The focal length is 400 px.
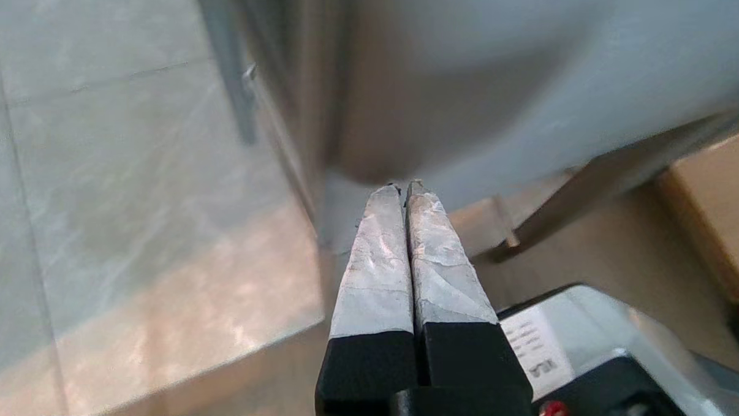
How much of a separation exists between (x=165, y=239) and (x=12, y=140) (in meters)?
0.367

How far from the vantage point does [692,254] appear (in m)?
0.886

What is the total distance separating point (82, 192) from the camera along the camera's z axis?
74.6cm

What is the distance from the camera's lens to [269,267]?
745 mm

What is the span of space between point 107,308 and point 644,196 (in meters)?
1.140

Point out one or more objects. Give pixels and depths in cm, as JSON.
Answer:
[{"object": "cardboard box", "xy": [714, 206], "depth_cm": 71.5}]

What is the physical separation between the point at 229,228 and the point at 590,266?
29.28 inches

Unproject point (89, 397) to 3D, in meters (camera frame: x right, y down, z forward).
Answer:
(-0.453, 0.306, 0.625)

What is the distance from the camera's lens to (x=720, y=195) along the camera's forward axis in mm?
712

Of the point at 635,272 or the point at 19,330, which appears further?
the point at 635,272

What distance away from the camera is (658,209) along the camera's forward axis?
3.020 feet

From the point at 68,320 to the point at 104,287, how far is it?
0.073m

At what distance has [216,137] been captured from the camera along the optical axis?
0.827 meters

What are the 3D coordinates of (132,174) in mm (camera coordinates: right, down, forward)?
(-464, -65, 771)

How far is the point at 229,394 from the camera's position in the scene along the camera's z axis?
658mm

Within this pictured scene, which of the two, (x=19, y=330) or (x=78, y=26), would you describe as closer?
(x=19, y=330)

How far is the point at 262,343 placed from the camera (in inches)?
27.30
